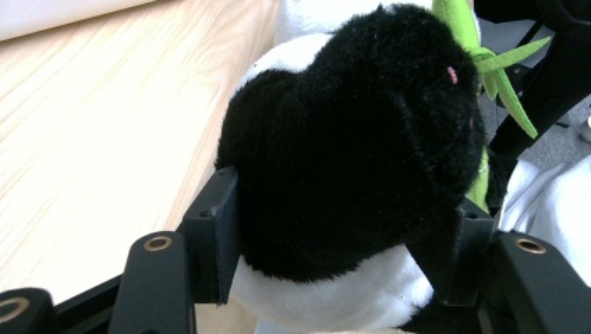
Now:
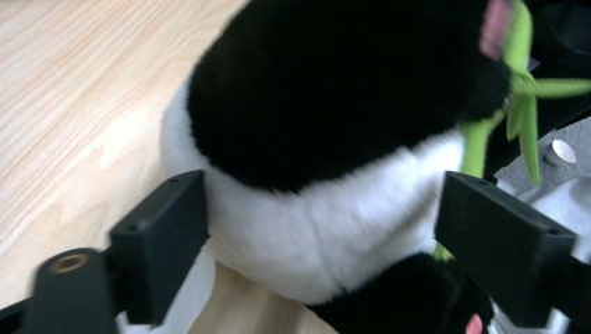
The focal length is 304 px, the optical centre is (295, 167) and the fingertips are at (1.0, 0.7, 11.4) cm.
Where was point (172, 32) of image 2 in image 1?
[189, 50]
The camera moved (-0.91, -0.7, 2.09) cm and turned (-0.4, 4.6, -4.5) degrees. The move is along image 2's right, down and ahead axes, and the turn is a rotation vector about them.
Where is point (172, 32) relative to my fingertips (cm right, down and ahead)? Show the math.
In image 1: (189, 50)
Lens distortion: small
Without the rotation = (189, 50) rotated by (0.4, -4.6, 4.5) degrees = (171, 35)
Disparity in y = 35 - 32 = 3 px, too small to triangulate
Depth by eye ~ 23.9 cm
Right of the camera ~ -9.8 cm
Down from the camera ~ -10.7 cm
From the fingertips = (right, down, depth) - fingertips = (-9.8, -10.7, 23.9) - (1.0, 0.7, 11.4) = (-10.8, -11.4, 12.5) cm
Would the fingertips close on that exact spot? no
